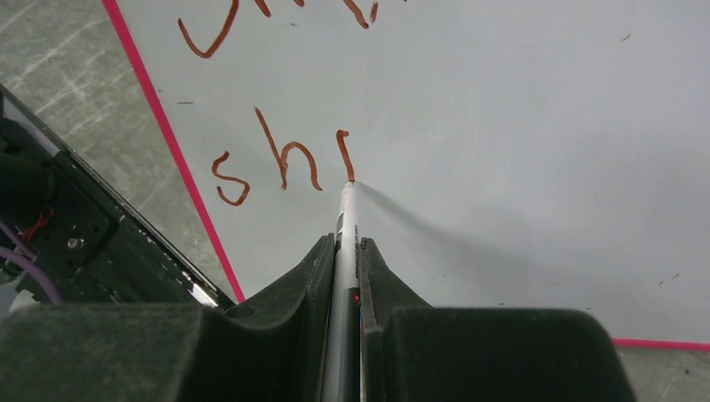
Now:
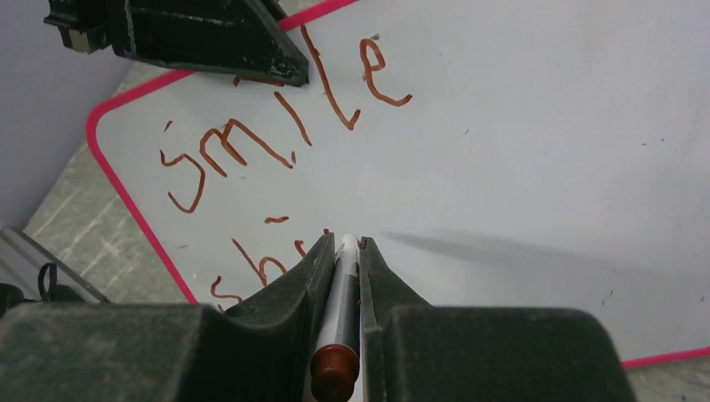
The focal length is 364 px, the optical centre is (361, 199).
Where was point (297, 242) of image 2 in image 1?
[341, 132]
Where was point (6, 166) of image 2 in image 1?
out of view
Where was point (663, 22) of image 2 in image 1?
out of view
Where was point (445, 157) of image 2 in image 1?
[578, 65]
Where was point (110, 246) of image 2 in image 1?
[74, 86]
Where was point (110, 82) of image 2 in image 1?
out of view
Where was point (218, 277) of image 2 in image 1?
[226, 153]
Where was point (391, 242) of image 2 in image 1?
[459, 159]
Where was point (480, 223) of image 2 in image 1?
[577, 162]
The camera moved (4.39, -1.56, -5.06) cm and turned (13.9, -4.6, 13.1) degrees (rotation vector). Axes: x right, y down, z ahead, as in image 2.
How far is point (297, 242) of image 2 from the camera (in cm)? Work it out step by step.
In image 1: (341, 132)
Lens distortion: small
Corrected for the turn = (341, 132) rotated by (-13.9, 4.6, -13.1) degrees = (366, 223)
Disparity in x = 366 - 297 = 69 px
Pixels from centre = 366 - 361 = 5 px
Depth = (focal length × move right - pixels from centre × move ahead) / disparity = (364 × 4.39 - 5 × (-5.06)) / 69 = (1597.96 - (-25.3)) / 69 = 1623.26 / 69 = 23.5 cm
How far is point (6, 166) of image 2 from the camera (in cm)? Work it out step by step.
In image 1: out of view, so can't triangulate
Estimated depth ≈ 54.7 cm
